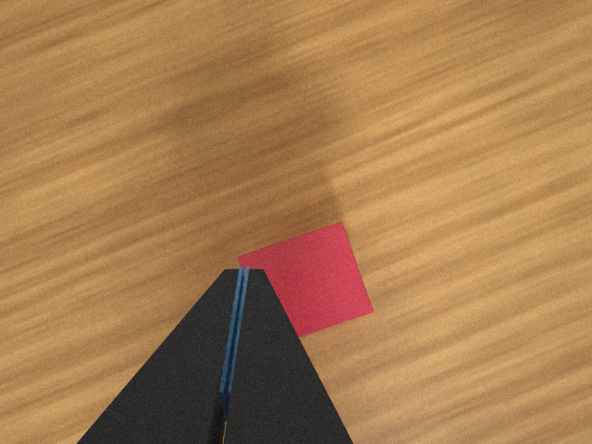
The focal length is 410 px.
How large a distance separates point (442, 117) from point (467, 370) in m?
0.13

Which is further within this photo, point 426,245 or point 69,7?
point 69,7

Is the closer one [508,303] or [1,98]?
[508,303]

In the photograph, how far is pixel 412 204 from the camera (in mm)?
216

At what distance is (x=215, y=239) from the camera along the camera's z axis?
0.716 ft

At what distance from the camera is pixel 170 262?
0.715 feet

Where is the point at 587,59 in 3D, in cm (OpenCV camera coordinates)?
(15.7, -8.7, 22.1)

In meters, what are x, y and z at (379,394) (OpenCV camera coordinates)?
(0.042, 0.087, 0.207)

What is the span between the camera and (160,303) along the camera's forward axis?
216 millimetres

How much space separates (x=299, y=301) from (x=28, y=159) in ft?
0.58

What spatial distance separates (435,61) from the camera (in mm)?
224

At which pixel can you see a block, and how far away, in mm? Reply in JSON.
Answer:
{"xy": [314, 278], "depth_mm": 157}

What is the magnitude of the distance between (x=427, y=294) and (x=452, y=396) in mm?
51

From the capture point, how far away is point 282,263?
0.520 ft

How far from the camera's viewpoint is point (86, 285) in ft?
0.72

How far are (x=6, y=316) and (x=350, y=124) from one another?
0.686ft

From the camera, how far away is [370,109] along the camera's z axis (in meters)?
0.22
